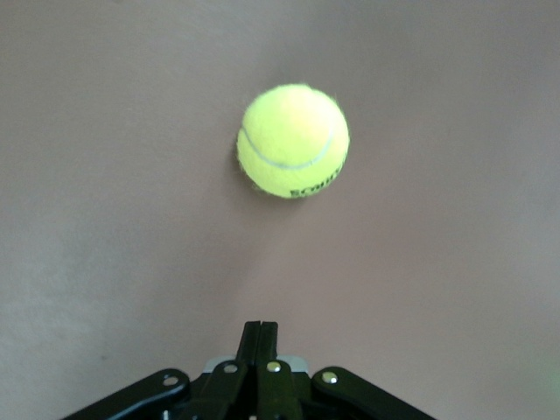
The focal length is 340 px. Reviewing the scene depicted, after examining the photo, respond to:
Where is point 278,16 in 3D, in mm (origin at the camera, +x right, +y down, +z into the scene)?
(-3, -130, 221)

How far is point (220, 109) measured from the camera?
0.225 meters

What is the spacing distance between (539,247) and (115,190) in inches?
14.73

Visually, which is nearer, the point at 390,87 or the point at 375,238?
the point at 390,87

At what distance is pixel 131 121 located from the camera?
0.702ft

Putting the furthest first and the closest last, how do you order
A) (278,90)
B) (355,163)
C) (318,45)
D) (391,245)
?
(391,245) → (355,163) → (318,45) → (278,90)

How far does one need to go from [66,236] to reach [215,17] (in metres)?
0.170

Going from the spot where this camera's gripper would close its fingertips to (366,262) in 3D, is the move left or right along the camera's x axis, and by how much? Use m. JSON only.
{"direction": "right", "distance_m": 0.079}

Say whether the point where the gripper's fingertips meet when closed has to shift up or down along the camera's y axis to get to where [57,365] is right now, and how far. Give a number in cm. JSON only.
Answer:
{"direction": "down", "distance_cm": 4.5}

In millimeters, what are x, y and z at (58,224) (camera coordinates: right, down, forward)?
(-145, 7, 217)

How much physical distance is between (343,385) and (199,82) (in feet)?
0.634

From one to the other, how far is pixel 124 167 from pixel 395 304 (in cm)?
24.3

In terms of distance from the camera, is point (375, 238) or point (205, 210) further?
point (375, 238)

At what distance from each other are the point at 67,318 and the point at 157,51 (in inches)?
7.42

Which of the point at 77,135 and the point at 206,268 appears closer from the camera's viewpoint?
the point at 77,135

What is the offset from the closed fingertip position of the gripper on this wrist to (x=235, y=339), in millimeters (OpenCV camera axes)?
(-27, 37, 102)

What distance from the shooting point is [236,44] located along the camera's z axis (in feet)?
0.718

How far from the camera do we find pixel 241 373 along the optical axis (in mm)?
115

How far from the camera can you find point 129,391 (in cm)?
10.4

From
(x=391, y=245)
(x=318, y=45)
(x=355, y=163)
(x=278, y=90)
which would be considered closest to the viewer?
(x=278, y=90)

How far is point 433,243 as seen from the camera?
0.957 ft

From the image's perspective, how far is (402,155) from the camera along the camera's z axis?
0.266 m

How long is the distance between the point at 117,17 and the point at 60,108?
64 millimetres

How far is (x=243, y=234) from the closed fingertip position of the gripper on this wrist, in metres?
0.098

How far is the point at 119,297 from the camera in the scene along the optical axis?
0.777 feet

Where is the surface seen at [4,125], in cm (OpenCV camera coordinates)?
(-16.4, -5.2, 19.8)

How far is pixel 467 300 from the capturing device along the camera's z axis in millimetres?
316
